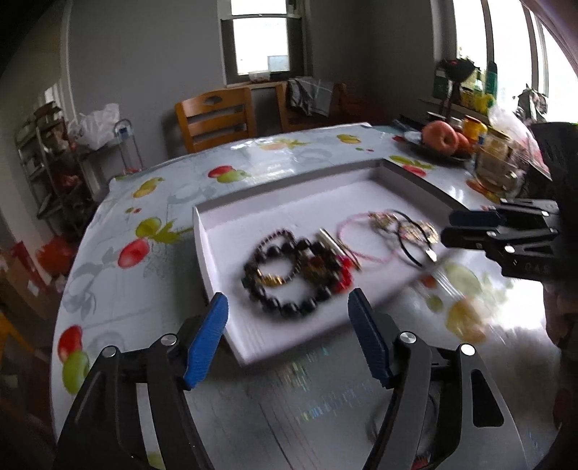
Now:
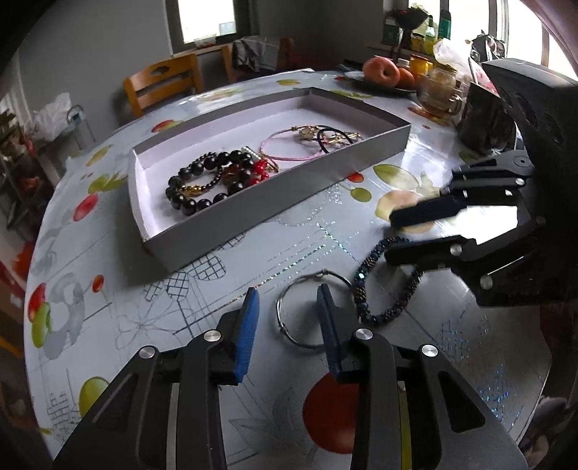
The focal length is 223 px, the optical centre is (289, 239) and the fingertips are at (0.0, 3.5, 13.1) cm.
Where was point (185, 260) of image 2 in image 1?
[270, 368]
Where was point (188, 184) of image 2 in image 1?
[265, 271]
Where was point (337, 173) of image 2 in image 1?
[416, 280]
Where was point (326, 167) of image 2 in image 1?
[408, 276]
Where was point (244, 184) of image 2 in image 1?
[332, 289]
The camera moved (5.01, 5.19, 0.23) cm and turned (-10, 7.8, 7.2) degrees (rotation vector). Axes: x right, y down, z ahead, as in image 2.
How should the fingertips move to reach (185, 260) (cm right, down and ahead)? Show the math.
Same point in image 1: (270, 368)
Lens distortion: too large to triangulate
Depth by eye ≈ 14.2 cm
Right of the camera ≈ -7.2 cm
Down from the camera ≈ 1.5 cm
Offset = (right, down, depth) - fingertips = (-7.2, 1.5, 14.2) - (0.0, 3.5, 13.1) = (-7.2, -2.0, 1.1) cm
If I closed now, would that point be between the fingertips? no
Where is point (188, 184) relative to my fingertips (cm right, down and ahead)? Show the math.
Same point in image 1: (265, 271)
Lens distortion: too large to triangulate
Depth by eye ≈ 20.6 cm
Right of the camera ≈ -10.3 cm
Down from the camera ≈ -5.6 cm
Offset = (right, down, depth) - fingertips = (-10.3, -5.6, 20.6) - (0.0, 3.5, 13.1) = (-10.3, -9.1, 7.5) cm
If I closed now, would that point be between the fingertips? no
